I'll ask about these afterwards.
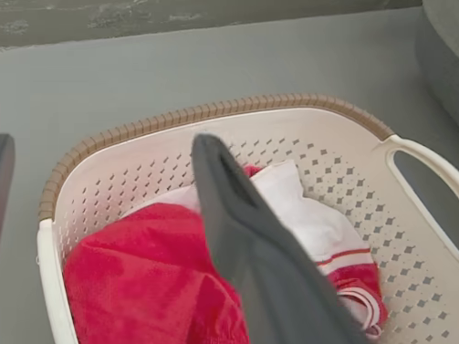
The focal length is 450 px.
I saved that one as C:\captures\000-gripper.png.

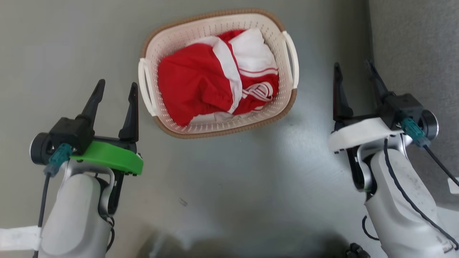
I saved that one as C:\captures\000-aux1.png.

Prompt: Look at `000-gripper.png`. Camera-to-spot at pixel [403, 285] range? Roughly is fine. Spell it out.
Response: Forty-one centimetres

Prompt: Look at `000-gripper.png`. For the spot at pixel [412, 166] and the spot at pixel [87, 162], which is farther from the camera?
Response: The spot at pixel [412, 166]

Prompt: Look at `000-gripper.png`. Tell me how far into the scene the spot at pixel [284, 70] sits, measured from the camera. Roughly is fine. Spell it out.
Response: Sixty-three centimetres

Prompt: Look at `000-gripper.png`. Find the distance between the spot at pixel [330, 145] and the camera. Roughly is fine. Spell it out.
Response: Forty-three centimetres

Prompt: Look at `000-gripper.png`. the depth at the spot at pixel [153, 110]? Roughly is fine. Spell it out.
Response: Fifty-two centimetres

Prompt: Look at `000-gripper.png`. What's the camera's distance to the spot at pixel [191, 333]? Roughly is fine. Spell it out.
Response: Thirty-four centimetres

